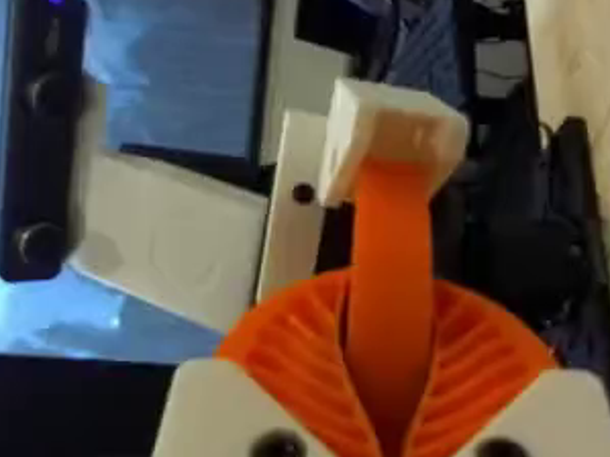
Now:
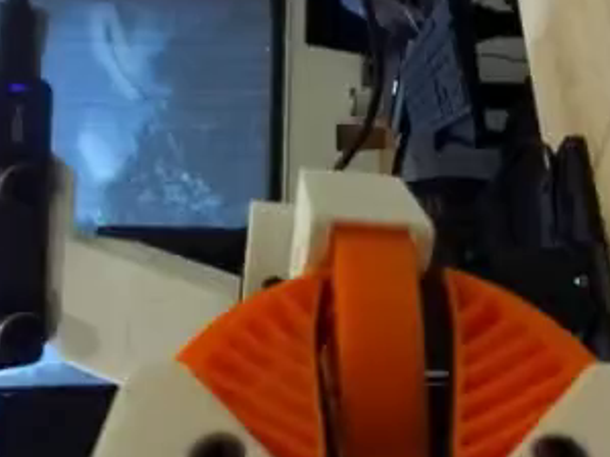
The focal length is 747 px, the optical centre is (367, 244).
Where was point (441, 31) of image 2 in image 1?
[441, 24]
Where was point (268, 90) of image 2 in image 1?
[251, 81]
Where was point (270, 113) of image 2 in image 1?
[251, 103]
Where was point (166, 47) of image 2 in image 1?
[146, 34]
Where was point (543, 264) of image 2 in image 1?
[538, 230]
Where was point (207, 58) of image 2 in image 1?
[192, 43]
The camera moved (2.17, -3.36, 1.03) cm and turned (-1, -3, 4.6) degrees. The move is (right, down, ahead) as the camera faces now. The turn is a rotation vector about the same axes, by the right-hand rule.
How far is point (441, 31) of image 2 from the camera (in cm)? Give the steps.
Same point in image 1: (441, 24)
Lens distortion: small
Without the rotation = (441, 24) rotated by (1, 3, -4.6) degrees = (463, 2)
Disparity in y = 2 - 31 = -29 px
Pixels from centre = 2 - 244 = -242 px
Depth = (focal length × move down - pixels from centre × move ahead) / disparity = (747 × (-3.36) - (-242) × 1.03) / (-29) = (-2509.92 - (-249.26)) / (-29) = -2260.66 / (-29) = 78.0 cm
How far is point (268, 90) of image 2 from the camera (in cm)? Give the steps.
Same point in image 1: (251, 81)
Lens distortion: small
Without the rotation = (251, 81) rotated by (1, 3, -4.6) degrees = (277, 77)
Disparity in y = 77 - 90 = -13 px
Pixels from centre = 77 - 244 = -167 px
Depth = (focal length × move down - pixels from centre × move ahead) / disparity = (747 × (-3.36) - (-167) × 1.03) / (-13) = (-2509.92 - (-172.01)) / (-13) = -2337.91 / (-13) = 179.8 cm
